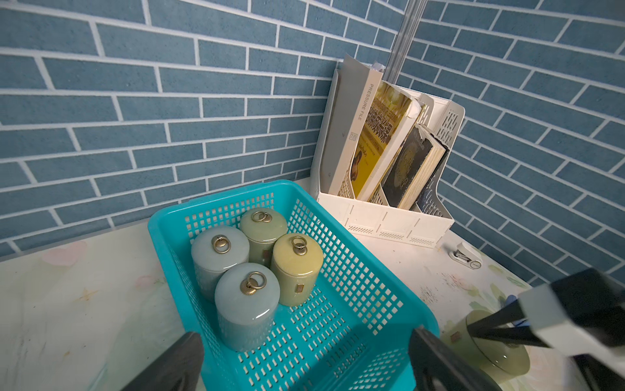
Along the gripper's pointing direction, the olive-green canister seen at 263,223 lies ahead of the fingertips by 250 mm.
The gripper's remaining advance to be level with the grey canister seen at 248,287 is 136 mm.
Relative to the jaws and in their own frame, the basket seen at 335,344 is 47 mm to the right, 240 mm down and 153 mm forward.
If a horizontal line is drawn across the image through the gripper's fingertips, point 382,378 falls below it.
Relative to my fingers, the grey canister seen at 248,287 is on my left.
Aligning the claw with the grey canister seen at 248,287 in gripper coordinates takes 70 mm to the left and 112 mm down.
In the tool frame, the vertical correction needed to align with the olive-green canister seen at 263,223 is 94 mm down.
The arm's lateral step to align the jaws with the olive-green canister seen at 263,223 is 69 mm to the left.
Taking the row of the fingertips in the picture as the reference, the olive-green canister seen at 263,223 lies above it.
